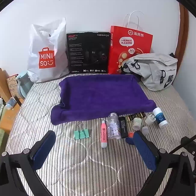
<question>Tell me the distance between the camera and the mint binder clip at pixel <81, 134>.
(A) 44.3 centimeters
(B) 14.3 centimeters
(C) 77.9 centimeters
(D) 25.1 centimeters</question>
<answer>D</answer>
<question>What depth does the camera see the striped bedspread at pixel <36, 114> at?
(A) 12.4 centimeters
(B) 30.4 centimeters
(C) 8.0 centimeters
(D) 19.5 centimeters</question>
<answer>B</answer>
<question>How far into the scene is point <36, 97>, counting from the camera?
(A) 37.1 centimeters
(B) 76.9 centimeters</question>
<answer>A</answer>
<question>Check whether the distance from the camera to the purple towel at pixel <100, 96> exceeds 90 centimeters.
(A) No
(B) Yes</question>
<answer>A</answer>
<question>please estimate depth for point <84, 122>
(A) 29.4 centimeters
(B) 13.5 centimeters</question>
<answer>A</answer>
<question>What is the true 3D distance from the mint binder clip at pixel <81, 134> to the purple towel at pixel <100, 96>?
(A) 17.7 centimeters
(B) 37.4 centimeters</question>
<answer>A</answer>
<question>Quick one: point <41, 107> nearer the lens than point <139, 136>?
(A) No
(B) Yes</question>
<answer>A</answer>
